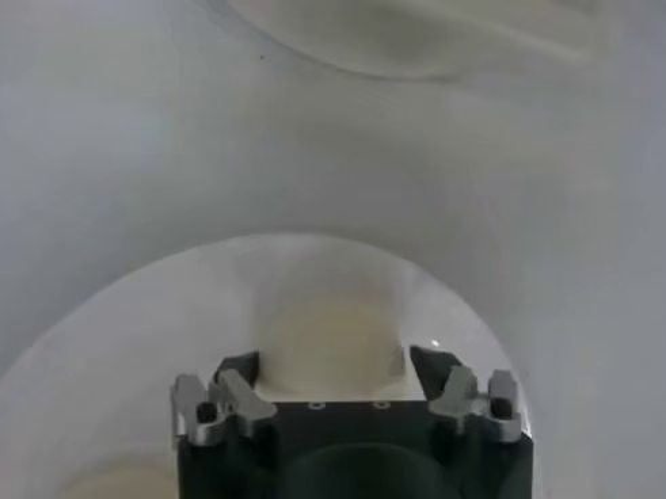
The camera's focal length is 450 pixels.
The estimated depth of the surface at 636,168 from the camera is 13 inches.
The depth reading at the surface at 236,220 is 9 inches.
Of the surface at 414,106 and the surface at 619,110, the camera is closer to the surface at 414,106.
